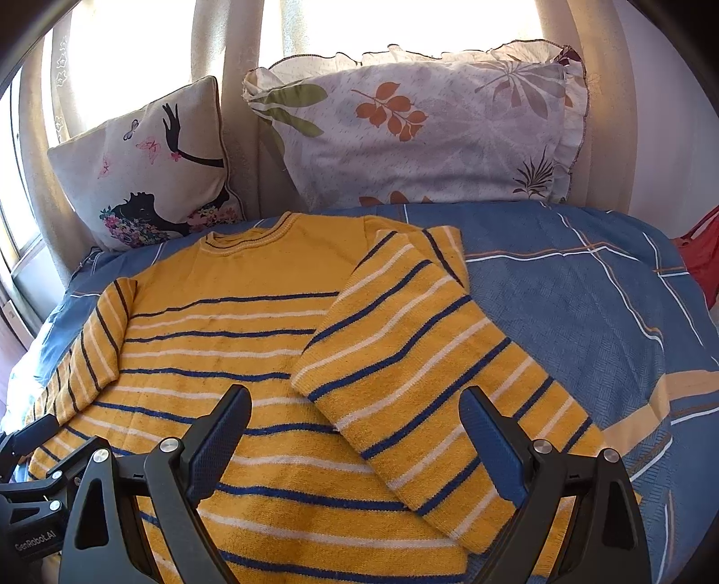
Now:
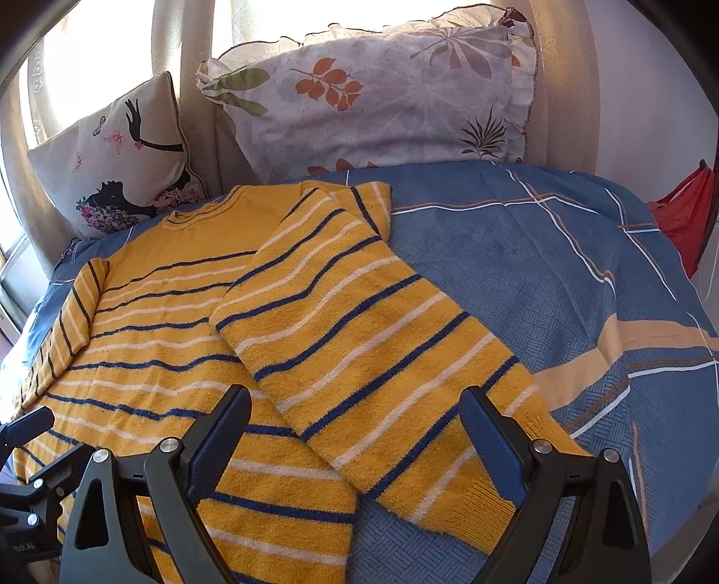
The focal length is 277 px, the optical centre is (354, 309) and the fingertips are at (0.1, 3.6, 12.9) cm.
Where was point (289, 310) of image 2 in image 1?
[386, 376]
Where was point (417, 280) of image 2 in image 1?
[509, 345]
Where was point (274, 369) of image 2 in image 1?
[383, 446]
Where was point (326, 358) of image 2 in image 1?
[432, 431]
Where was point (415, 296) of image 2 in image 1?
[509, 362]
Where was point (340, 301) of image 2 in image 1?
[444, 370]
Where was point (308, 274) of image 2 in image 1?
[400, 334]
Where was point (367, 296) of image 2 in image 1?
[470, 364]
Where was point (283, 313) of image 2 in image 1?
[380, 379]
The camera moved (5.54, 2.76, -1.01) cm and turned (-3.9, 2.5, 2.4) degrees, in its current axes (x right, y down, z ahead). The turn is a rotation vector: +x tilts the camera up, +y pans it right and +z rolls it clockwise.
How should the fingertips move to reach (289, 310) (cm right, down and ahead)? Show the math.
Match in image 1: (386, 376)
Lens distortion: small
Without the rotation = (386, 376) rotated by (3.9, -2.5, -2.4) degrees = (376, 355)
Parallax in x = 376 - 289 = 87 px
Pixels from centre = 376 - 354 = 22 px
Depth = (focal length * move right - pixels from centre * move ahead) / parallax = (277 * 5.54 - 22 * (-1.01)) / 87 = (1534.58 - (-22.22)) / 87 = 1556.8 / 87 = 17.9 cm
Right of the camera = (x - centre x) * depth / focal length = (289 - 354) * 17.9 / 277 = -4.2 cm
Down from the camera = (y - centre y) * depth / focal length = (310 - 309) * 17.9 / 277 = 0.1 cm
From the fingertips = (right, down, depth) - fingertips = (-4.2, 0.1, 17.9) - (0.1, 3.6, 12.9) = (-4.3, -3.5, 5.0) cm
Would closing now pinch that exact spot? no
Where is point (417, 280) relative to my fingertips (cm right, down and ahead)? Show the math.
Match in image 1: (509, 345)
Lens distortion: too large to triangulate
Estimated depth ~ 18.0 cm
Right of the camera = (x - centre x) * depth / focal length = (417 - 354) * 18.0 / 277 = 4.1 cm
Down from the camera = (y - centre y) * depth / focal length = (280 - 309) * 18.0 / 277 = -1.9 cm
From the fingertips = (right, down, depth) - fingertips = (4.1, -1.9, 18.0) - (0.1, 3.6, 12.9) = (4.0, -5.5, 5.1) cm
Would closing now pinch that exact spot? no
